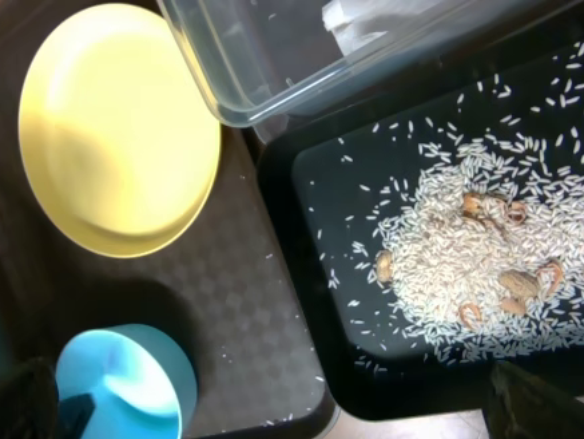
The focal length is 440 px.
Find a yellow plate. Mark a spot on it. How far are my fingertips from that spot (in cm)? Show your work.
Where the fingertips would meet: at (263, 398), depth ≈ 9.5 cm
Yellow plate: at (118, 125), depth ≈ 34.1 cm
Ahead = object depth - fingertip depth = 34.1 - 9.5 = 24.6 cm
Right of the fingertips ≈ -11.5 cm
Down from the fingertips ≈ -12.5 cm
Straight-line distance = sqrt(ahead^2 + right^2 + down^2) = sqrt(24.6^2 + (-11.5)^2 + (-12.5)^2) = 29.9 cm
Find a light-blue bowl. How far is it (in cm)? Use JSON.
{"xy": [124, 363], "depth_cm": 36.9}
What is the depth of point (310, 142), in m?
0.291
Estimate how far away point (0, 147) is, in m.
0.392
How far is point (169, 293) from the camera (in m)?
0.353
